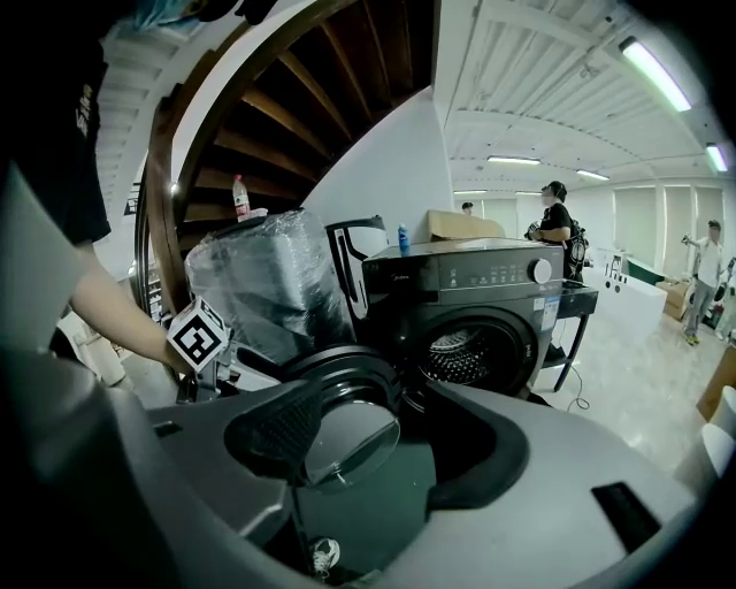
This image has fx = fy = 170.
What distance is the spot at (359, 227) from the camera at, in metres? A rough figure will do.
1.27 m.
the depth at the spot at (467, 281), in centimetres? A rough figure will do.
41 cm.
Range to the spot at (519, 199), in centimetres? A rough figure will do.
431 cm.
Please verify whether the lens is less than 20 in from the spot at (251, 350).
Yes.
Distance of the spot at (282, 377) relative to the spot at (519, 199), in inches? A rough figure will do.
288 in.
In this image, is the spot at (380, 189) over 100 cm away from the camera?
Yes.
